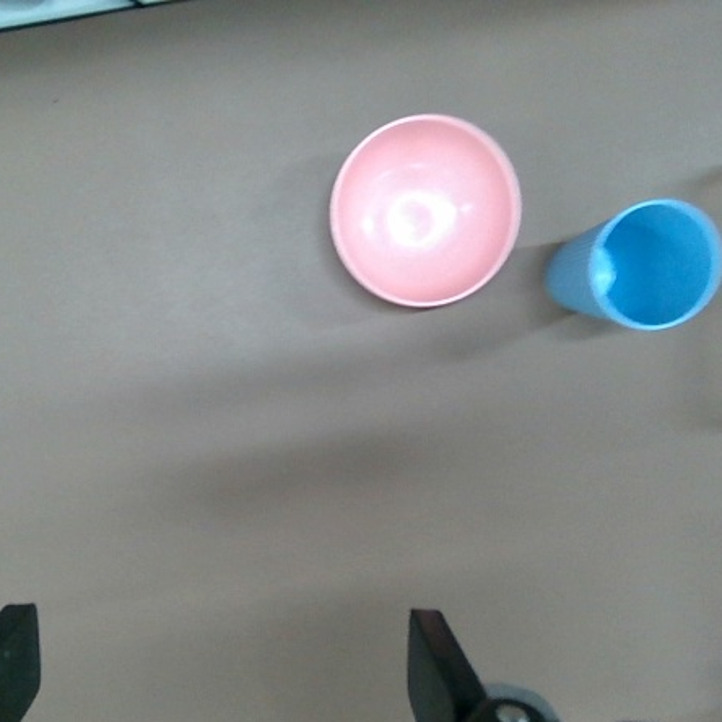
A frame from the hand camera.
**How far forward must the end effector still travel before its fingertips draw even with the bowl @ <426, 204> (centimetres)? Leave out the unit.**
34.8

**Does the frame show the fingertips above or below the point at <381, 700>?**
above

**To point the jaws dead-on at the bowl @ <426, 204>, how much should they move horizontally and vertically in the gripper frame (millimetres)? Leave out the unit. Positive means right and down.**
+136, -168

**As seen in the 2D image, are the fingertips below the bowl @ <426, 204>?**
yes

